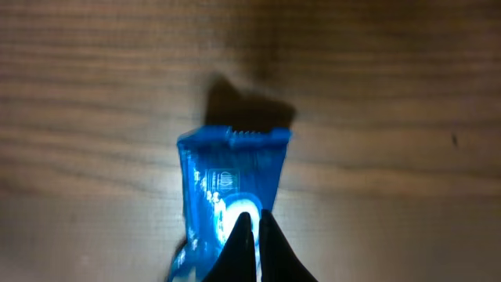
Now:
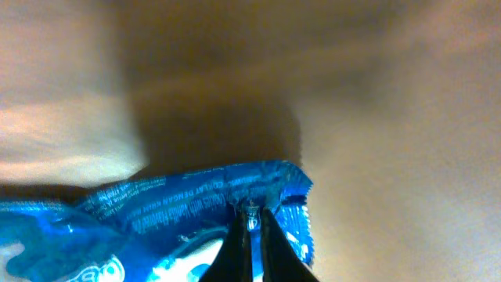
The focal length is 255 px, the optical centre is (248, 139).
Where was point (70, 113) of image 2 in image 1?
[320, 174]
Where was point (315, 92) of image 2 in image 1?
[457, 202]
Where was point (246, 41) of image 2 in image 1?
[432, 166]
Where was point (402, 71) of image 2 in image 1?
out of view
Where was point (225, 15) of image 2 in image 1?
[428, 150]
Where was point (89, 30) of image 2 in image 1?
[355, 138]
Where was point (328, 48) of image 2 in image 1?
[476, 181]
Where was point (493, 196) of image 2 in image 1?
out of view
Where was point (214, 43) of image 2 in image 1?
[414, 162]
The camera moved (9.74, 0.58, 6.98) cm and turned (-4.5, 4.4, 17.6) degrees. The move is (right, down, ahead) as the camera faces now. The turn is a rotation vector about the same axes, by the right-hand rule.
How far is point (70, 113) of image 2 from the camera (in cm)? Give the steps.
In image 1: (320, 174)
Lens distortion: small
Corrected for the turn = (320, 174) rotated by (4.5, -4.4, -17.6) degrees = (303, 134)
Disparity in x = 303 - 70 = 233 px
Pixels from centre = 303 - 248 = 55 px
Depth = (focal length · move right - pixels from centre · move ahead) / disparity = (255 · 9.74 - 55 · 6.98) / 233 = (2483.7 - 383.9) / 233 = 2099.8 / 233 = 9.0 cm
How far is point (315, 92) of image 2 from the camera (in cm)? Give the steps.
In image 1: (457, 202)
Lens distortion: small
Corrected for the turn = (457, 202) rotated by (4.5, -4.4, -17.6) degrees = (431, 120)
Disparity in x = 431 - 315 = 116 px
Pixels from centre = 431 - 248 = 183 px
Depth = (focal length · move right - pixels from centre · move ahead) / disparity = (255 · 9.74 - 183 · 6.98) / 116 = (2483.7 - 1277.34) / 116 = 1206.36 / 116 = 10.4 cm
